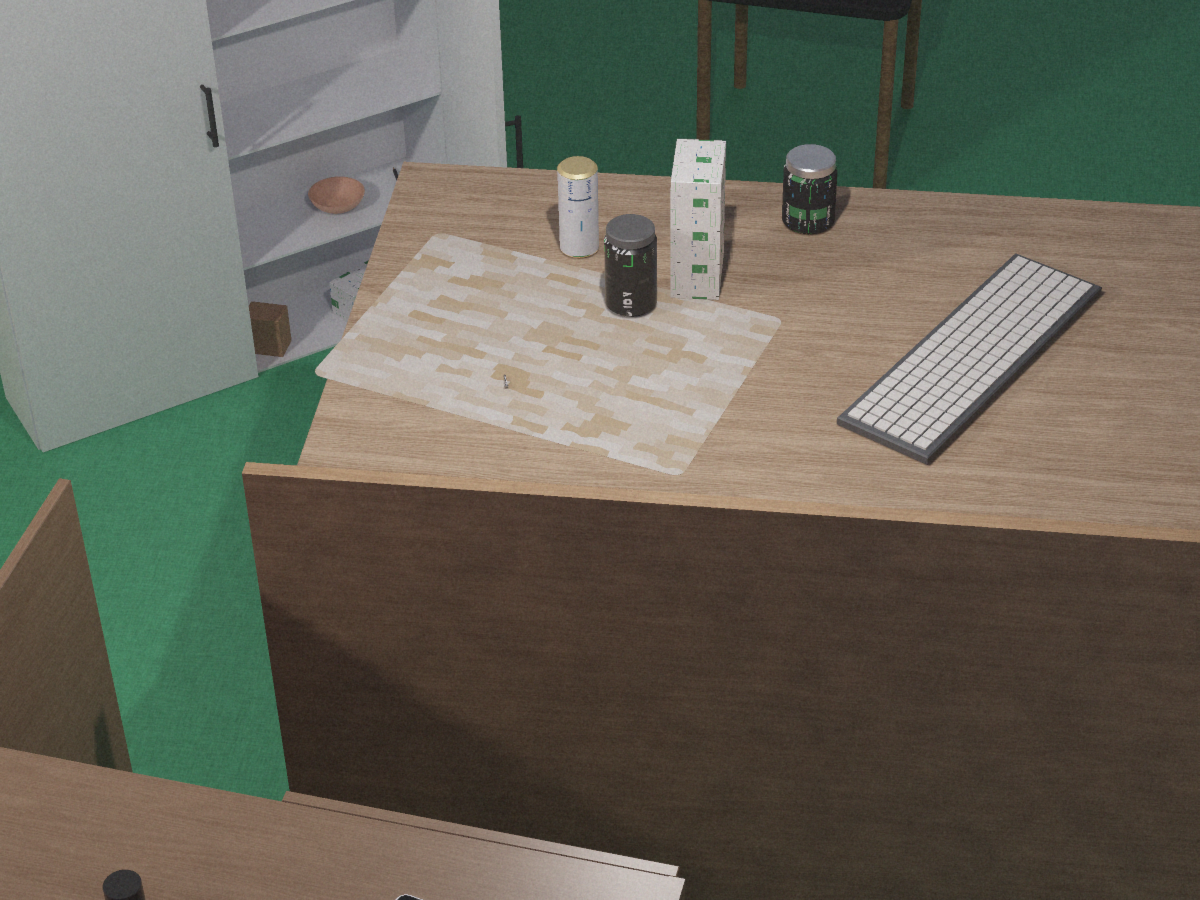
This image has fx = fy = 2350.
From where the picture was taken, the keyboard at (969, 358) is about 2.96 m away.
By my estimate, the jar at (809, 189) is 3.15 m from the camera.
The camera is separated from the box at (697, 219) by 3.01 m.
Comparing how far the can at (578, 207) and the surface at (542, 164) are from the camera, the nearer is the can at (578, 207).
The vector from the jar at (809, 189) to the box at (697, 219) has a length of 0.22 m.
The surface at (1070, 282) appears at a camera distance of 3.08 m.
